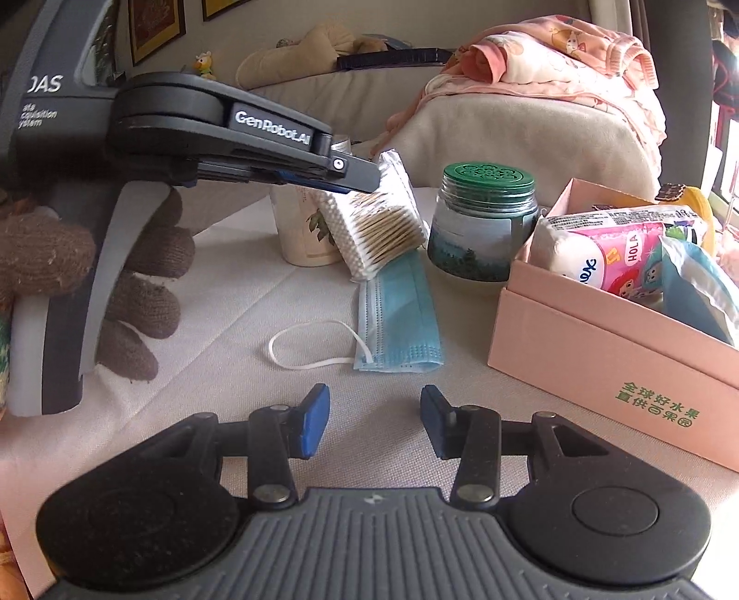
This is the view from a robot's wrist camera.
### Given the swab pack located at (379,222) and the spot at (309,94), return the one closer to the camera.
swab pack located at (379,222)

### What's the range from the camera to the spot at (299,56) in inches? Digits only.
36.9

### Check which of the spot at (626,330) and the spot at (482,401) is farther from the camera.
spot at (482,401)

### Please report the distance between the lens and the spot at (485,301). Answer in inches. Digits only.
9.1

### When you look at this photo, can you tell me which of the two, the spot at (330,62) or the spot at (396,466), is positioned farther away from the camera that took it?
spot at (330,62)

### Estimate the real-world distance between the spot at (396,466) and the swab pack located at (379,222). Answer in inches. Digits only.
7.0

